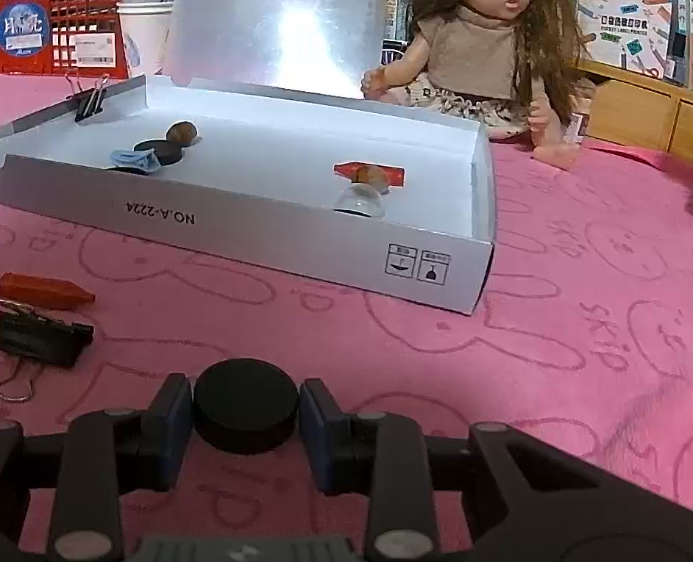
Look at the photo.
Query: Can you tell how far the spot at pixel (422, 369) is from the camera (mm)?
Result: 210 millimeters
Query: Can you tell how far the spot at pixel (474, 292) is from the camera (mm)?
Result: 236 millimeters
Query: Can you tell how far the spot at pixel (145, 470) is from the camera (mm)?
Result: 92 millimeters
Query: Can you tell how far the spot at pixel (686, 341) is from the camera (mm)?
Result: 249 millimeters
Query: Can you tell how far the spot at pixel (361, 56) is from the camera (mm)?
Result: 522 millimeters
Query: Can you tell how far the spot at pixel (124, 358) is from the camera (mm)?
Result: 189 millimeters
